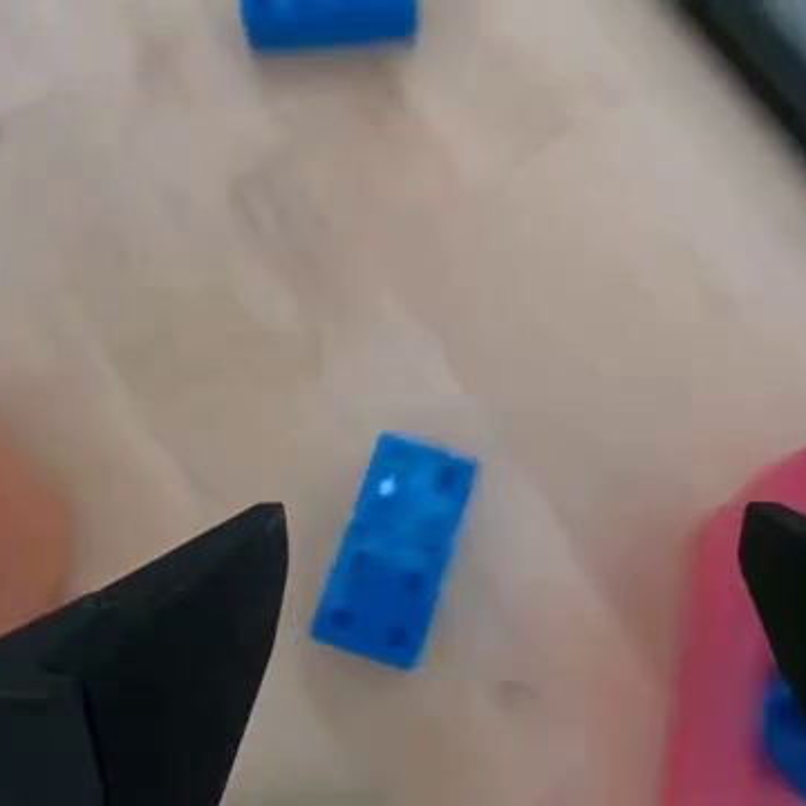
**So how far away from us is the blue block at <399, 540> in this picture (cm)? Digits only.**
20.9

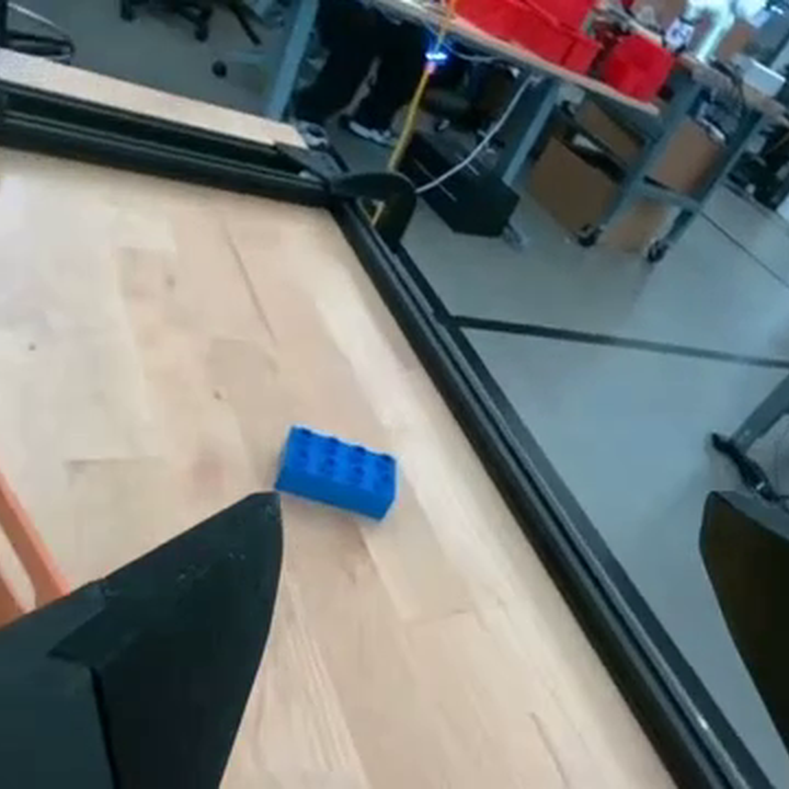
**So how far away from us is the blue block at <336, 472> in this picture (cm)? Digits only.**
37.9

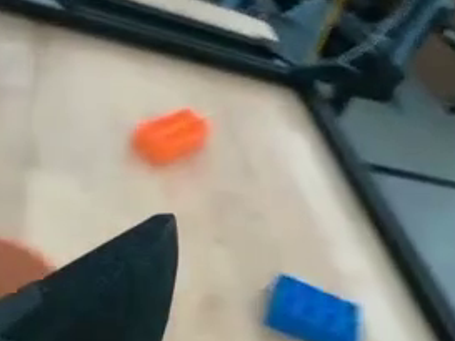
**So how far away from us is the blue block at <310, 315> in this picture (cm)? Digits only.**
35.1

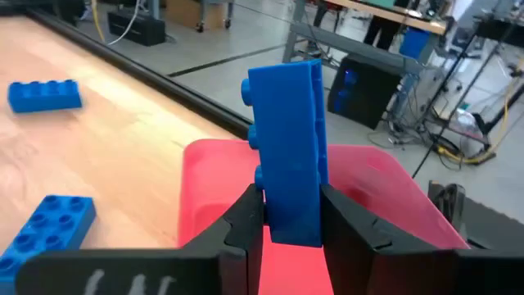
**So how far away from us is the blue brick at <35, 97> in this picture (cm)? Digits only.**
28.5

